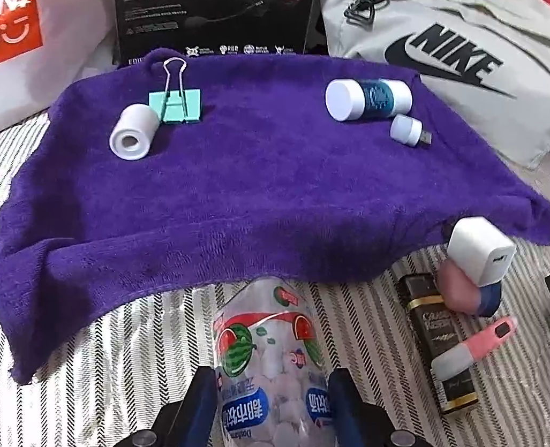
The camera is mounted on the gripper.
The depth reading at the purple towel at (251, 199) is 196 millimetres.
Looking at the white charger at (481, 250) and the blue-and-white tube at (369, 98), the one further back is the blue-and-white tube.
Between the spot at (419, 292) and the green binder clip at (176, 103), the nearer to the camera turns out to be the spot at (419, 292).
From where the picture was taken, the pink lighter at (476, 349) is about 121 millimetres away.
